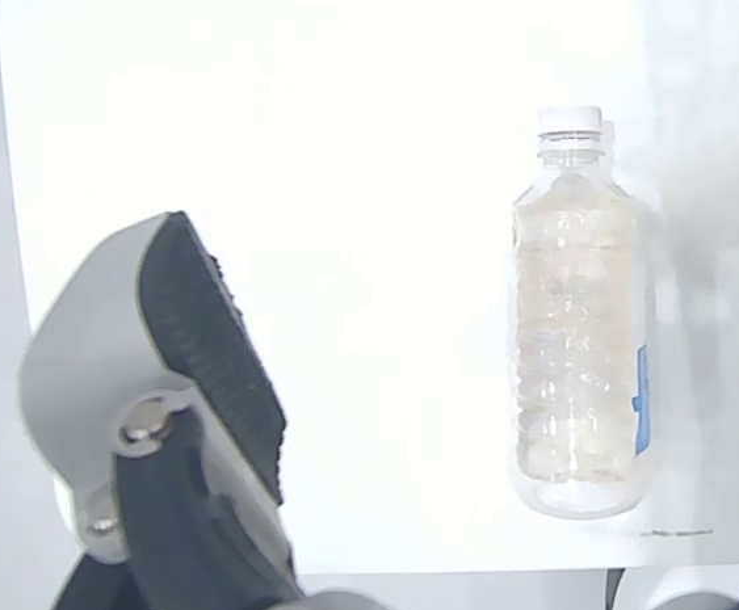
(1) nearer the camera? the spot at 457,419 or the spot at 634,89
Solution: the spot at 634,89
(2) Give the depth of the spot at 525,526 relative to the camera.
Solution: 0.337 meters
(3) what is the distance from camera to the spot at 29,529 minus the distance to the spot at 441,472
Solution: 0.937 meters
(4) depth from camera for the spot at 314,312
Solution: 0.357 meters
